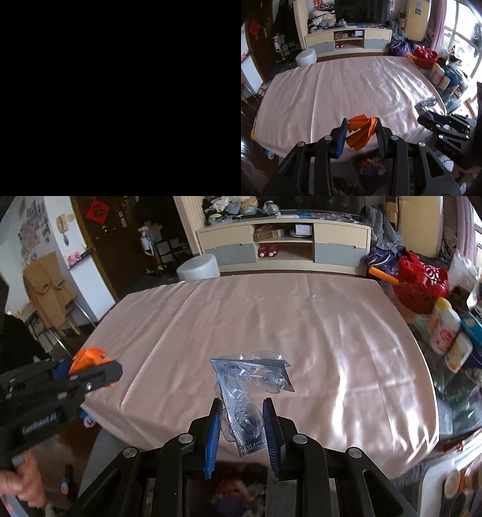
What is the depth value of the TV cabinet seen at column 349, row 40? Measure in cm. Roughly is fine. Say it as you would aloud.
one hundred forty-eight centimetres
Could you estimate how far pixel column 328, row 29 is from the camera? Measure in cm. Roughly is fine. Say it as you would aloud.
one hundred nineteen centimetres
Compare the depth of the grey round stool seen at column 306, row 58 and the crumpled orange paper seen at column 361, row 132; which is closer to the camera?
the crumpled orange paper
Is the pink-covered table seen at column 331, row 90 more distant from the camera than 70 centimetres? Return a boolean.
false
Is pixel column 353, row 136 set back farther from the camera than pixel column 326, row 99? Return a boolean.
false
